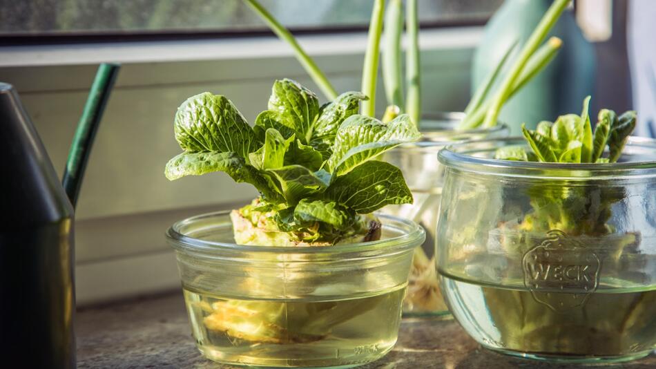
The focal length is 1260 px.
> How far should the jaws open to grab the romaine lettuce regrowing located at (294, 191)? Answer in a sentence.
The true width of the romaine lettuce regrowing located at (294, 191) is 11.1 cm.
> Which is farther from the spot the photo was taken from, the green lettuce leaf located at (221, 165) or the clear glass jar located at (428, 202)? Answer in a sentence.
Of the green lettuce leaf located at (221, 165) and the clear glass jar located at (428, 202), the more remote from the camera is the clear glass jar.
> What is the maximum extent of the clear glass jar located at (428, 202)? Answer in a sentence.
In real life, the clear glass jar located at (428, 202) is about 10.5 cm long.
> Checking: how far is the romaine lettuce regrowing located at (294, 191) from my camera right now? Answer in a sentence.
The distance between the camera and the romaine lettuce regrowing located at (294, 191) comes out to 53.6 cm.
